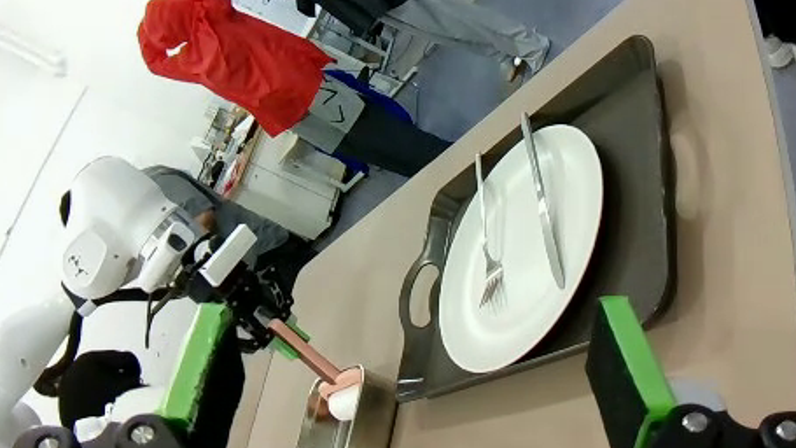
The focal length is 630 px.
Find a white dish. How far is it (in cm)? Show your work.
Location: (483, 336)
Opposite edges: (462, 368), (580, 131)
Span in the image = sqrt((580 - 462)^2 + (368 - 131)^2) = 265 px
True span: about 25.4 cm
Depth = focal length * true span / span in the image = 630 * 25.4 / 265 = 60.4 cm
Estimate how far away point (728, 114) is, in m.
0.454
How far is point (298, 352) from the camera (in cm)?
74.9
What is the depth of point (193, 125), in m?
5.412
